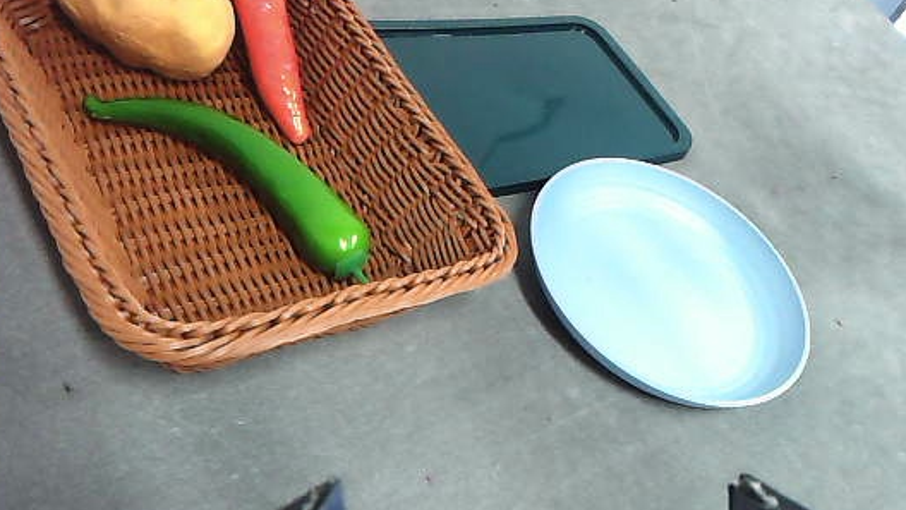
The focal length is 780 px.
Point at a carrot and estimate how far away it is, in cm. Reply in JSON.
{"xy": [261, 28], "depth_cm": 43.1}
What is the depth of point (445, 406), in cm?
39.6
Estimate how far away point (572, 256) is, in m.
0.494
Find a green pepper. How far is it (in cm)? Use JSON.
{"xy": [237, 162], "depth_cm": 39.6}
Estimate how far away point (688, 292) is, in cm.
52.3
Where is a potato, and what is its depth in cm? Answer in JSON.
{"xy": [141, 4], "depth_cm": 38.5}
